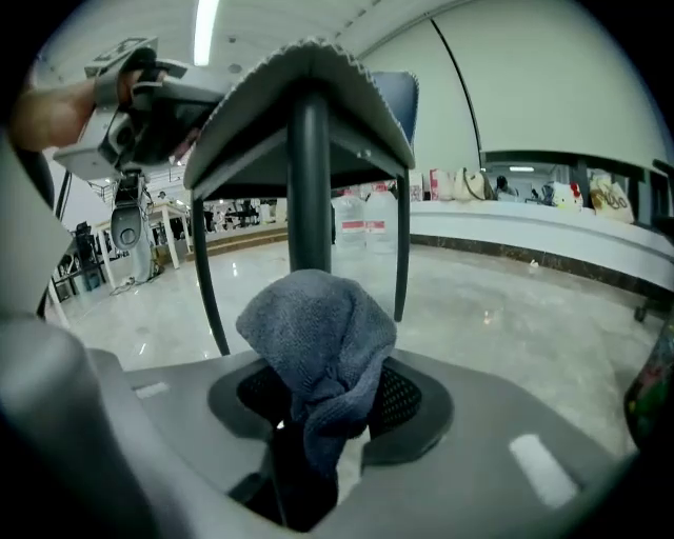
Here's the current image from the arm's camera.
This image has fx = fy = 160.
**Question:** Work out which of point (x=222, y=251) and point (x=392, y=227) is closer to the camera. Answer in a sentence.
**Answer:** That would be point (x=392, y=227).

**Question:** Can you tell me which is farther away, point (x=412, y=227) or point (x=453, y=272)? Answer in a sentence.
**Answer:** That's point (x=412, y=227).

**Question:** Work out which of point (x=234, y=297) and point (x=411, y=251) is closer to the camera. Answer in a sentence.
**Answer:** Point (x=234, y=297) is nearer.

